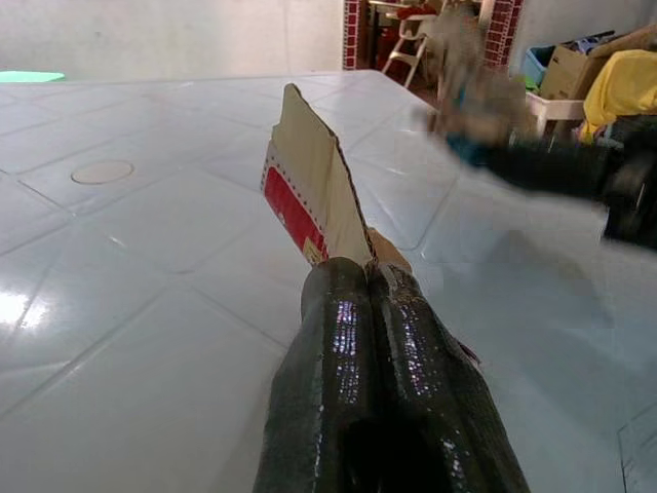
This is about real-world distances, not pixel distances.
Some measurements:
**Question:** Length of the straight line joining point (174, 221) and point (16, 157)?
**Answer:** ~20.2 cm

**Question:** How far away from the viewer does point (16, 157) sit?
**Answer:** ~36.5 cm

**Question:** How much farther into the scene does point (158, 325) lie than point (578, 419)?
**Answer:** ~3.8 cm

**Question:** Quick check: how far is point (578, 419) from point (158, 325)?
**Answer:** ~18.1 cm

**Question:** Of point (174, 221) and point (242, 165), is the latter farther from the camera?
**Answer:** Yes

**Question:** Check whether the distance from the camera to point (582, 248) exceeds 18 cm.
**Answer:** Yes

